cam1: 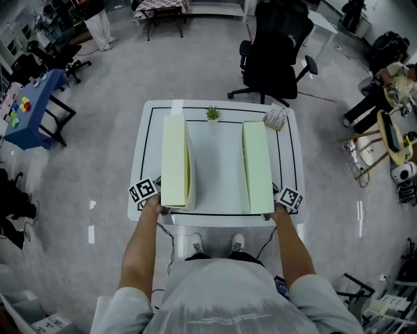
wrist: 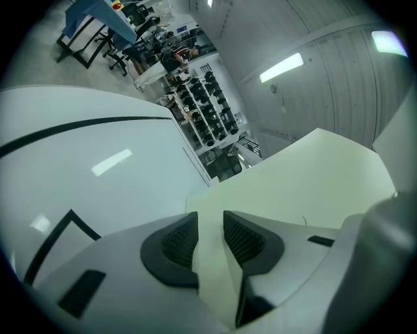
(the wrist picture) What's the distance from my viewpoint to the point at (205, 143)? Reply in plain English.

About 10.5 feet.

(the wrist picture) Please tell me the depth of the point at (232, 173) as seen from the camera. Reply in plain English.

It's roughly 5.3 feet from the lens.

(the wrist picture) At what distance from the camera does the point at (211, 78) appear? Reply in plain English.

It's about 7.3 feet away.

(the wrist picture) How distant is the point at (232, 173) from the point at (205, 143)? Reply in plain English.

About 6.1 feet.

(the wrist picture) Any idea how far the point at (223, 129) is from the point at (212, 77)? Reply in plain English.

Around 5.1 feet.

